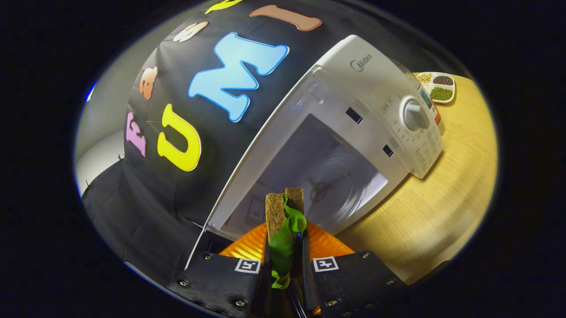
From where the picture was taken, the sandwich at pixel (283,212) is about 4.6 in away.
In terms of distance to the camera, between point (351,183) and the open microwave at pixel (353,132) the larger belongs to point (351,183).
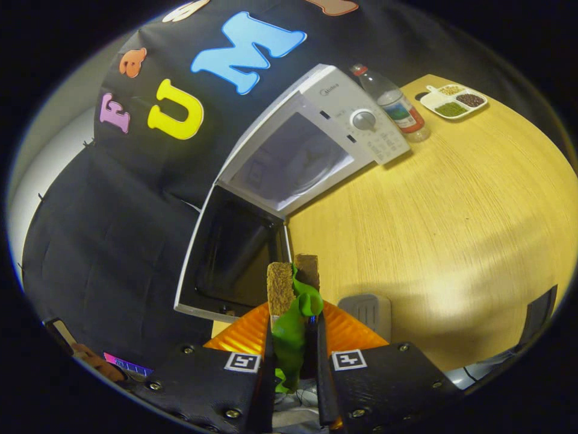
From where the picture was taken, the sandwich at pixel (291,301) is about 4.3 in away.
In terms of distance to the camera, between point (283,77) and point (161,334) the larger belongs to point (161,334).
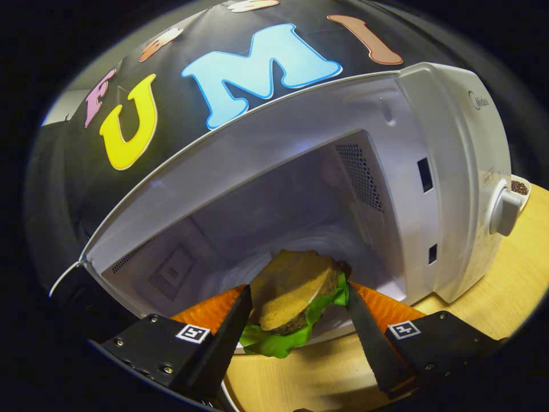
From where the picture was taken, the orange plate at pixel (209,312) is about 3.7 in away.
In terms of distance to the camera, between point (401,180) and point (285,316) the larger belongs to point (285,316).
